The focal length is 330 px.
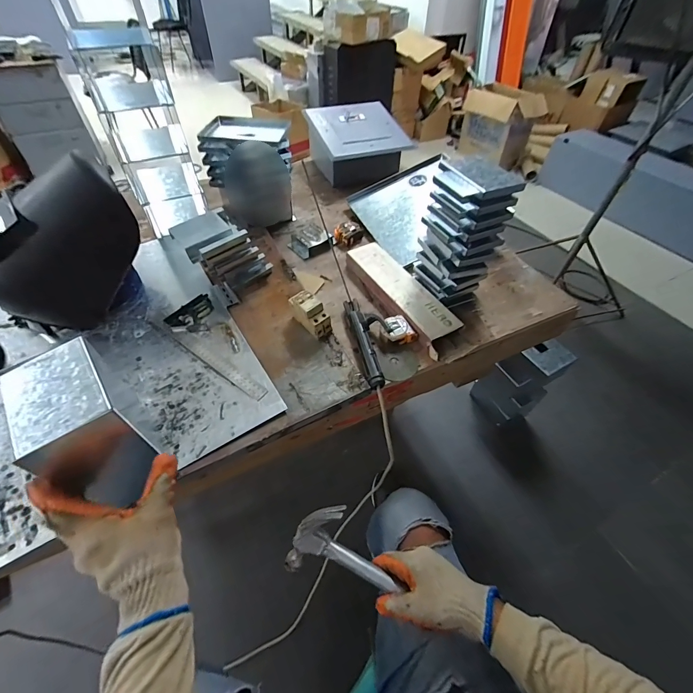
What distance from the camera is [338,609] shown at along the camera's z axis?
871 mm

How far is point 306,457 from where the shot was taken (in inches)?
45.95

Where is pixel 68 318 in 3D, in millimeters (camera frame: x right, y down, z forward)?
(-493, -50, 592)

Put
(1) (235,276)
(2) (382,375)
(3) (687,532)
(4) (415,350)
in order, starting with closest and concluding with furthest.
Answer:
1. (2) (382,375)
2. (4) (415,350)
3. (1) (235,276)
4. (3) (687,532)

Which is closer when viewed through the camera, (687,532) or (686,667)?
(686,667)

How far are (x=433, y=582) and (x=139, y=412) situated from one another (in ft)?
1.646

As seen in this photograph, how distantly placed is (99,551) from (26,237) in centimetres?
48.8

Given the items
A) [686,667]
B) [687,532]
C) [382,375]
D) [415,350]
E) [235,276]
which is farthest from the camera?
[687,532]

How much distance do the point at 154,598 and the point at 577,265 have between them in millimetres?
1969

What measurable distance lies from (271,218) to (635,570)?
145.7cm

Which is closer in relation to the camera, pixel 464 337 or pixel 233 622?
pixel 464 337

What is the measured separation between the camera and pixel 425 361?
2.028 ft

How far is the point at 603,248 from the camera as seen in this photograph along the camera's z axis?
1.714m

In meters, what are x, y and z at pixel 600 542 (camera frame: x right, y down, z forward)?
(0.774, 0.598, 1.019)

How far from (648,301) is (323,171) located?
1753 millimetres

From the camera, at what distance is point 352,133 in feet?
3.328

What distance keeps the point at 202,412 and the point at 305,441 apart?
0.693 m

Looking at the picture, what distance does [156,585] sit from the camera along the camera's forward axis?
0.334m

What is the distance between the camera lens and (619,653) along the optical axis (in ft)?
3.004

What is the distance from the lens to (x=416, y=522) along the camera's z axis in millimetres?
574

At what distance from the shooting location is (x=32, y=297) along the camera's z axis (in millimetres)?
551

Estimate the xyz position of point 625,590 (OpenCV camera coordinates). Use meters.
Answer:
(0.797, 0.697, 0.954)
